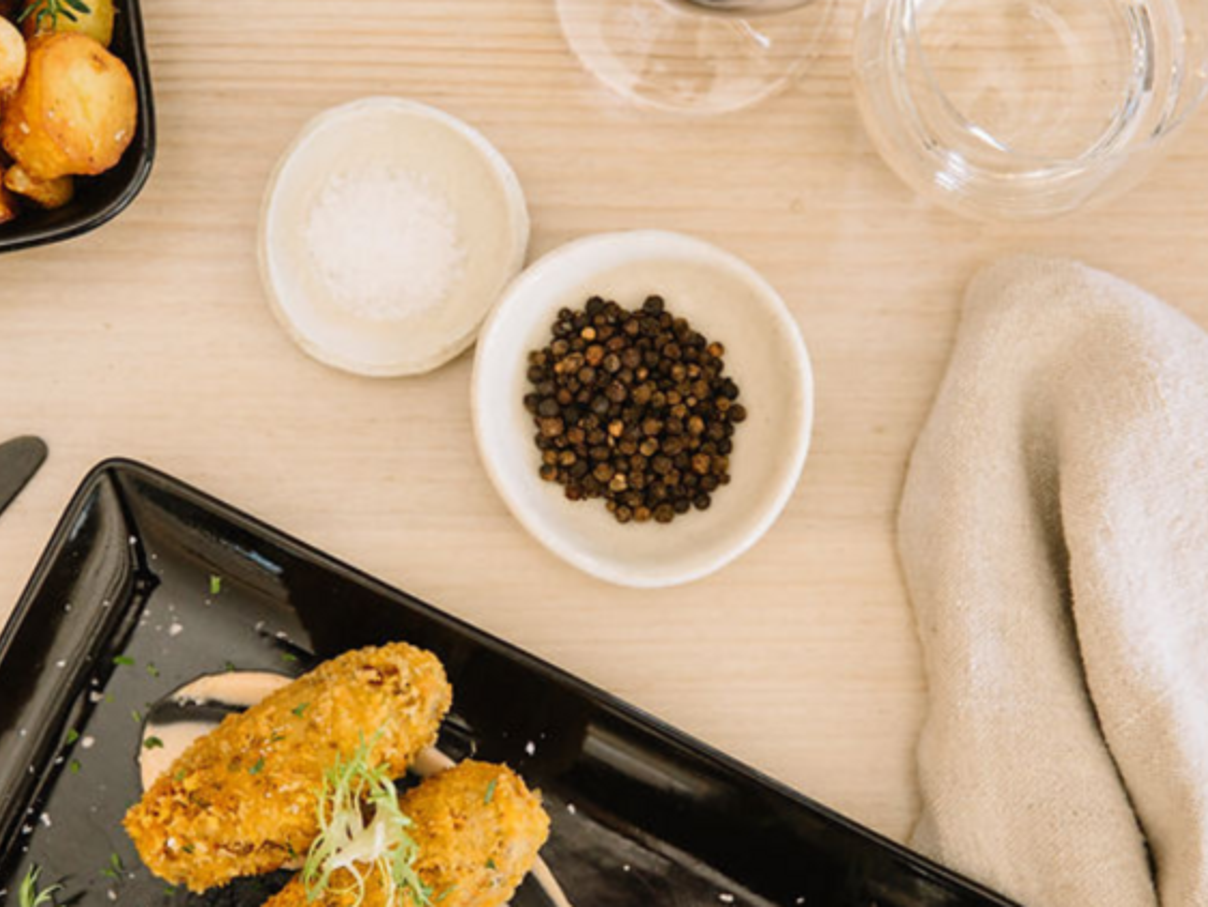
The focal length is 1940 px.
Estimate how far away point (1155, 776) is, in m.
0.491
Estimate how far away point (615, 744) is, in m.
0.499
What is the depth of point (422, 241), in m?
0.515
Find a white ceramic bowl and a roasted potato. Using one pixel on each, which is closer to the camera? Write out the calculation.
White ceramic bowl: pixel (744, 360), depth ≈ 51.5 cm
Roasted potato: pixel (69, 108), depth ≈ 46.5 cm
Depths: 46.5 < 51.5
Answer: roasted potato
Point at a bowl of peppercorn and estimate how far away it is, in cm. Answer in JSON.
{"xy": [641, 407], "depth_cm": 51.2}
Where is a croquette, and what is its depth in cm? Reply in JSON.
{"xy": [284, 764], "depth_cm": 47.5}
